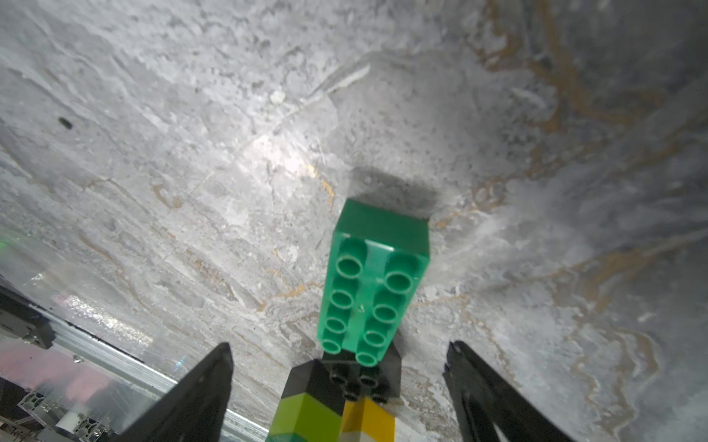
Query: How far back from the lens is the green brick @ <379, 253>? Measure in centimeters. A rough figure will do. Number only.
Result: 8
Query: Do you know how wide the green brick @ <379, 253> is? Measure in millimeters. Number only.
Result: 31
